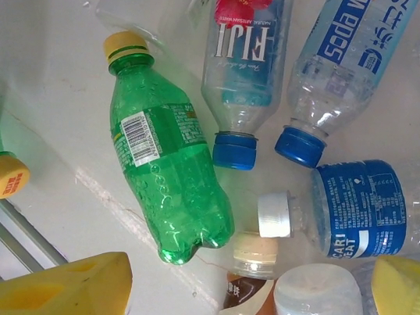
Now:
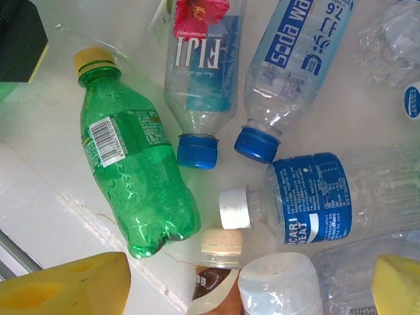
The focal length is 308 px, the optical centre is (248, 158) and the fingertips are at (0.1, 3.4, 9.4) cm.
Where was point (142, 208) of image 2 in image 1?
[176, 212]
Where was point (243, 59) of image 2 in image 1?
[289, 50]
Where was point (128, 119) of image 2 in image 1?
[163, 115]
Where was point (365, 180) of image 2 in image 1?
out of view
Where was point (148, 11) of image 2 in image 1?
out of view
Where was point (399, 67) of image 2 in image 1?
out of view
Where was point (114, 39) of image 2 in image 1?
[148, 23]
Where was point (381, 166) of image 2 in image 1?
out of view
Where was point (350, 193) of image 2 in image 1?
[406, 210]
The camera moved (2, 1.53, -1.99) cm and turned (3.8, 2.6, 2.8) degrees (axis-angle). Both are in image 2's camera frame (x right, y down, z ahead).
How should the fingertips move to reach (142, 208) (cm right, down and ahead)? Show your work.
Match in image 1: (176, 212)
Lens distortion: small
With the camera's turn undone = (176, 212) rotated by (-3.8, -2.6, -2.8) degrees = (163, 238)
Parallax in y = 238 - 208 = 30 px
Pixels from centre = 238 - 158 = 80 px
Depth = (focal length * move down - pixels from centre * move ahead) / parallax = (308 * 1.53 - 80 * (-1.99)) / 30 = (471.24 - (-159.2)) / 30 = 630.44 / 30 = 21.0 cm
Right of the camera = (x - centre x) * depth / focal length = (142 - 248) * 21.0 / 308 = -7.2 cm
Down from the camera = (y - centre y) * depth / focal length = (208 - 158) * 21.0 / 308 = 3.4 cm
From the fingertips = (right, down, depth) - fingertips = (-7.2, 3.4, 21.0) - (0.1, 3.4, 9.4) = (-7.3, 0.0, 11.6) cm
Between the fingers? no
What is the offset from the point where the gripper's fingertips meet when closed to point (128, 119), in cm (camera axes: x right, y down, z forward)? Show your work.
Match in image 1: (163, 115)
Lens distortion: small
With the camera's turn undone = (163, 115) rotated by (-3.8, -2.6, -2.8) degrees = (147, 140)
Parallax in y = 140 - 119 = 21 px
Pixels from centre = 140 - 158 = -18 px
Depth = (focal length * move down - pixels from centre * move ahead) / parallax = (308 * 1.53 - (-18) * (-1.99)) / 21 = (471.24 - 35.82) / 21 = 435.42 / 21 = 20.7 cm
Right of the camera = (x - centre x) * depth / focal length = (128 - 248) * 20.7 / 308 = -8.1 cm
Down from the camera = (y - centre y) * depth / focal length = (119 - 158) * 20.7 / 308 = -2.6 cm
From the fingertips = (right, down, depth) - fingertips = (-8.1, -2.6, 20.7) - (0.1, 3.4, 9.4) = (-8.2, -6.0, 11.3) cm
Between the fingers? no
